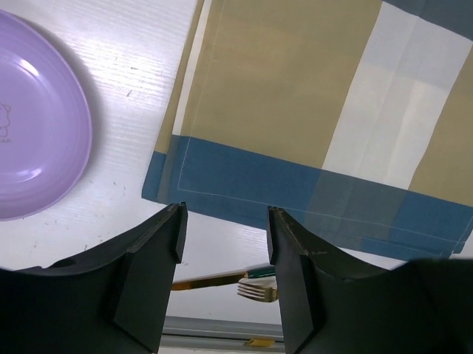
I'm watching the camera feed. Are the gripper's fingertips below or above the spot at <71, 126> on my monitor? Below
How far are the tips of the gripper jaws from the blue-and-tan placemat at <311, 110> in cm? 23.2
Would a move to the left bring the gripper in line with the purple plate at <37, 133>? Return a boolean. True
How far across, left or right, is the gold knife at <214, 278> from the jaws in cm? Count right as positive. -2.3
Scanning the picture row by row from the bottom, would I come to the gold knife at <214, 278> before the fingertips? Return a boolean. True
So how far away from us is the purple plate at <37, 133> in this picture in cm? 29.2
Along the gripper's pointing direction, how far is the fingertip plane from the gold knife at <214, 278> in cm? 6.0
